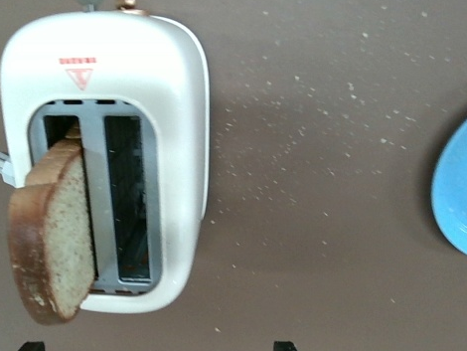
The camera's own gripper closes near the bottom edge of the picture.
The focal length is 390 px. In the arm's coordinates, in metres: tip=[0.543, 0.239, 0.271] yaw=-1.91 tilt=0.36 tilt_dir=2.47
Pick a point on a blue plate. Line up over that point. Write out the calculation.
Blue plate: at (465, 189)
Going straight down, the gripper lands at: (191, 218)
Offset right in the picture ≈ 0.268 m
Offset up in the picture ≈ -0.029 m, ignoring height (the point only appears above the landing spot because of the viewpoint)
Picture right, in the arm's axes = (cos(yaw), sin(yaw)) = (cos(-1.91), sin(-1.91)) = (-0.333, -0.943)
Picture up, in the arm's axes = (-sin(yaw), cos(yaw)) = (0.943, -0.333)
Move = offset right * picture right + offset up * picture up = 0.268 * (-0.333, -0.943) + (-0.029) * (0.943, -0.333) = (-0.117, -0.243) m
New position = tip + move = (0.543, 0.239) + (-0.117, -0.243) = (0.426, -0.004) m
Length of the move = sqrt((-0.117)^2 + (-0.243)^2) = 0.270 m
Already lined up (within 0.02 m)? 0.270 >= 0.02, so no
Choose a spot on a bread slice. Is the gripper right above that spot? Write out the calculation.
Bread slice: at (50, 242)
Going straight down, the gripper lands at: (191, 218)
Offset right in the picture ≈ -0.074 m
Offset up in the picture ≈ 0.015 m, ignoring height (the point only appears below the landing spot because of the viewpoint)
Picture right, in the arm's axes = (cos(yaw), sin(yaw)) = (cos(-1.91), sin(-1.91)) = (-0.333, -0.943)
Picture up, in the arm's axes = (-sin(yaw), cos(yaw)) = (0.943, -0.333)
Move = offset right * picture right + offset up * picture up = -0.074 * (-0.333, -0.943) + 0.015 * (0.943, -0.333) = (0.039, 0.065) m
New position = tip + move = (0.543, 0.239) + (0.039, 0.065) = (0.582, 0.304) m
Length of the move = sqrt(0.039^2 + 0.065^2) = 0.076 m
Lined up (within 0.02 m)? 0.076 >= 0.02, so no
